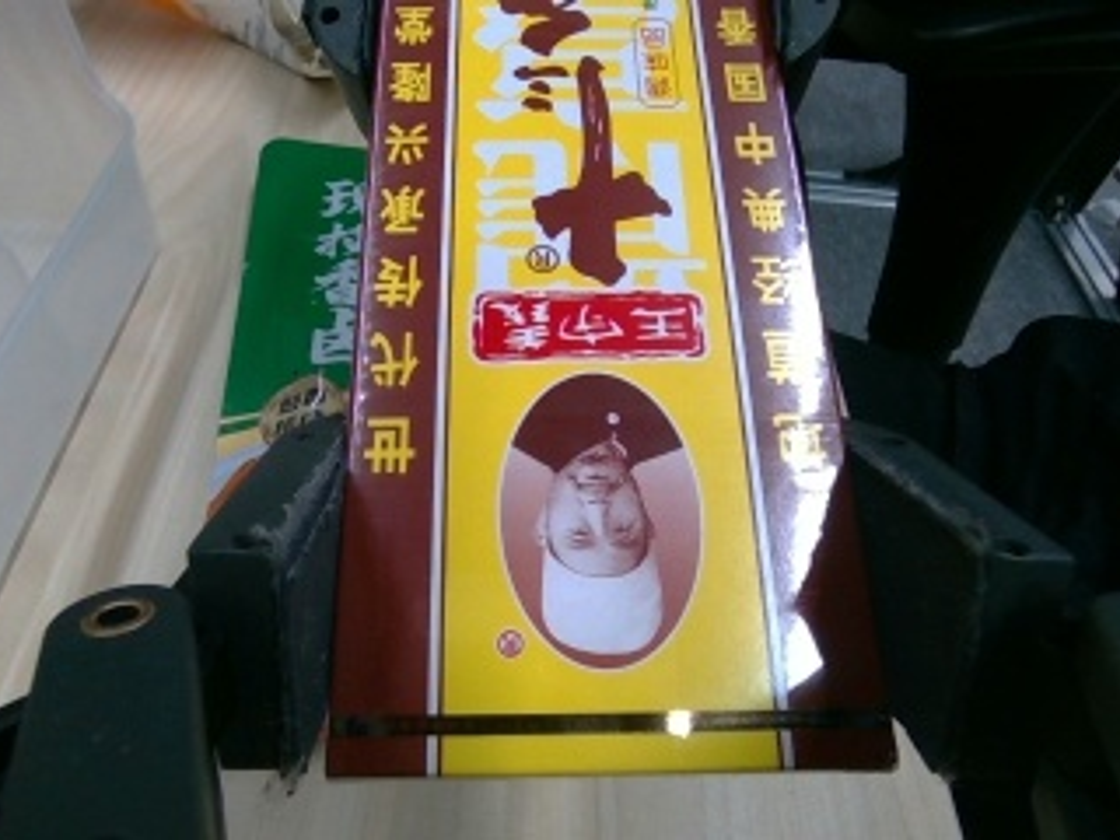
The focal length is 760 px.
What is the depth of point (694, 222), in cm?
8.9
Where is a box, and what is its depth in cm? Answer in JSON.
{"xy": [607, 614], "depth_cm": 7.4}
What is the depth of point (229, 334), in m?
0.256
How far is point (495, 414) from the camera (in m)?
0.082
